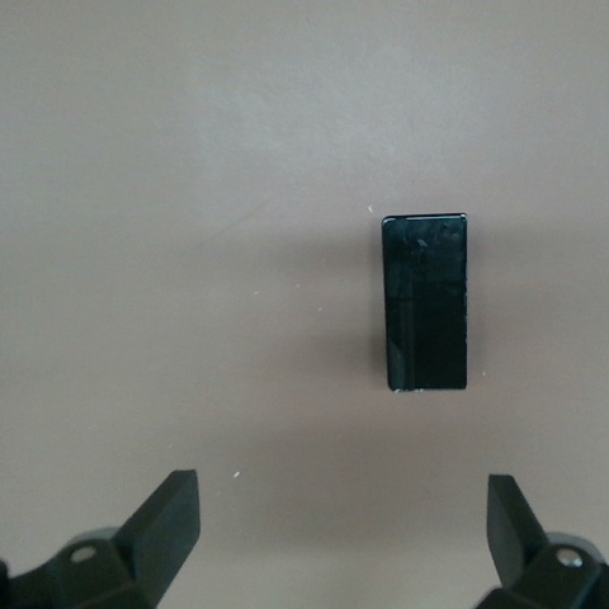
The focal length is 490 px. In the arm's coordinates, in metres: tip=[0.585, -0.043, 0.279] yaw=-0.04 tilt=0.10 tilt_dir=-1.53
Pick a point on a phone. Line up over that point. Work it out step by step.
Phone: at (425, 301)
Spot straight below the gripper: (362, 305)
Offset right in the image ≈ 0.056 m
Offset up in the image ≈ 0.004 m
Image right, in the arm's axes = (cos(yaw), sin(yaw)) = (cos(-0.04), sin(-0.04)) = (0.999, -0.040)
Image up, in the arm's axes = (-sin(yaw), cos(yaw)) = (0.040, 0.999)
Move = offset right × image right + offset up × image up = 0.056 × (0.999, -0.040) + 0.004 × (0.040, 0.999) = (0.056, 0.002) m
Goal = tip + move = (0.585, -0.043) + (0.056, 0.002) = (0.641, -0.041) m
Length of the move = √(0.056² + 0.002²) = 0.056 m
Lined up before the move (within 0.02 m)? 0.056 ≥ 0.02, so no
